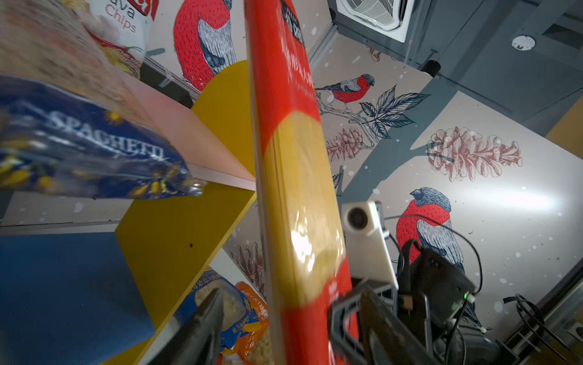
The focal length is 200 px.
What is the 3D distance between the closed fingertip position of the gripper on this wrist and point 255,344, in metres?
0.578

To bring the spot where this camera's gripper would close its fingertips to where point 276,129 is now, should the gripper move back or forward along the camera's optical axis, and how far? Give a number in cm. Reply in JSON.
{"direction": "forward", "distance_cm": 2.8}

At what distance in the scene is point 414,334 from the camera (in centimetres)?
17.2

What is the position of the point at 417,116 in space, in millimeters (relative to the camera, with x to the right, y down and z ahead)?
(429, -193, 688)

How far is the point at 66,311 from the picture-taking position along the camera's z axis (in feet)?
0.851

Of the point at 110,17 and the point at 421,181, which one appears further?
the point at 421,181

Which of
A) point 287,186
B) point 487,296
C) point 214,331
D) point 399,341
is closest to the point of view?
point 399,341

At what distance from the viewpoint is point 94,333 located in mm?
261

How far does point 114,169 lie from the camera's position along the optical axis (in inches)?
3.34

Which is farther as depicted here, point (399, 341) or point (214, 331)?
point (214, 331)

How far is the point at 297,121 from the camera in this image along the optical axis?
0.437 feet

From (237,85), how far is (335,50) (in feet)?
2.190

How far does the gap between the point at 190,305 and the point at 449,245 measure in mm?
750

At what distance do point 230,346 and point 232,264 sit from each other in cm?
35.2

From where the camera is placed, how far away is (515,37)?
1660 millimetres

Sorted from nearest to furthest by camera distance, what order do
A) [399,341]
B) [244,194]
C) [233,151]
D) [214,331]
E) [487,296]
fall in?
[399,341], [214,331], [244,194], [233,151], [487,296]

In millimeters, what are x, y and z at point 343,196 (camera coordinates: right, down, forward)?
(195, 65, 749)

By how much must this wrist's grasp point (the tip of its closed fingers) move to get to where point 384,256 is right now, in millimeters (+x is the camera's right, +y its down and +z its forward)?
(91, 19, 101)

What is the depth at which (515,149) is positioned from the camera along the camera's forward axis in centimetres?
59.8

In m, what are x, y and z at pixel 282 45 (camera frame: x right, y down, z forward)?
(-0.005, -0.084, 0.139)

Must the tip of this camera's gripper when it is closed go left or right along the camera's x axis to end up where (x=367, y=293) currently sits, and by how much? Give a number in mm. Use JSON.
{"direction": "right", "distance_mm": 34}

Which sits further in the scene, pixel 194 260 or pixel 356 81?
pixel 356 81

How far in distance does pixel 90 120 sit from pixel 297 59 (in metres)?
0.128

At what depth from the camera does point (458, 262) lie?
0.623 m

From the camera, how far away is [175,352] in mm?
61

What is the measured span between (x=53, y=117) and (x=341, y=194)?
737mm

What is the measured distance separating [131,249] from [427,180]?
2.609 feet
